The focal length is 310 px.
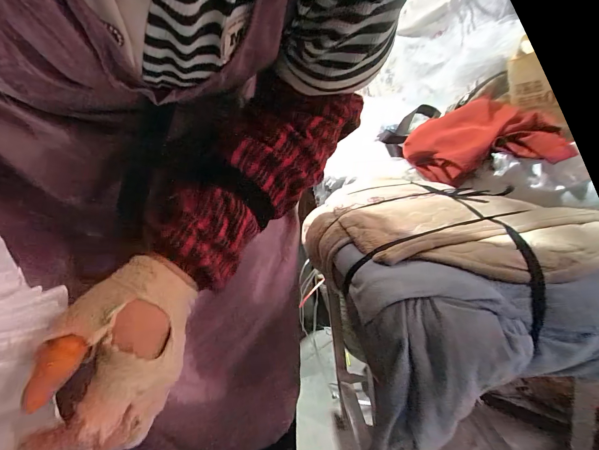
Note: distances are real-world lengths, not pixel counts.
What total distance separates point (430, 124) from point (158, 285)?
25.83 inches

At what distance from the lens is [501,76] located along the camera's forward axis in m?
0.72

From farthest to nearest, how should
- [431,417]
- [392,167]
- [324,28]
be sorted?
1. [392,167]
2. [431,417]
3. [324,28]

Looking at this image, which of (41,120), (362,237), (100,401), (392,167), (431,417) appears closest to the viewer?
(100,401)

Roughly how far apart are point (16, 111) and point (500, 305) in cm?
41.9

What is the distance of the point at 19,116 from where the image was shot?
0.850 feet

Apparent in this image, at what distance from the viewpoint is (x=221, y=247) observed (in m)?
0.24

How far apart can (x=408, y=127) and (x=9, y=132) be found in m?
0.81

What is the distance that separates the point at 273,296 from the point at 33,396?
247 millimetres

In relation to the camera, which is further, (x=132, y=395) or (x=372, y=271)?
(x=372, y=271)

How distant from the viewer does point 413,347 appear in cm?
23.4

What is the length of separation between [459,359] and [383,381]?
0.06m

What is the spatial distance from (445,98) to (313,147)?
871 mm

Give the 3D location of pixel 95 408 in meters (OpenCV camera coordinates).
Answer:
(-0.119, 0.106, 0.177)

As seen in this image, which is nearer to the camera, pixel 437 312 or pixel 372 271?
pixel 437 312

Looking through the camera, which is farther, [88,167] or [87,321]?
[88,167]

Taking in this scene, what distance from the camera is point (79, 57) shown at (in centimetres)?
16.9

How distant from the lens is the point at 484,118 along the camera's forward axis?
0.60 meters

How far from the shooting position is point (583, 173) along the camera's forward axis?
19.01 inches

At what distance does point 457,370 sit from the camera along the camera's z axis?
0.22m

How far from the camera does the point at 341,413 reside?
76.5cm

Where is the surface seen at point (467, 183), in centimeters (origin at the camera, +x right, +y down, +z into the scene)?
(33.6, -8.3, 61.2)

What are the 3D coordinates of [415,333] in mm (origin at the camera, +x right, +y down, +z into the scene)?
(89, 84, 236)
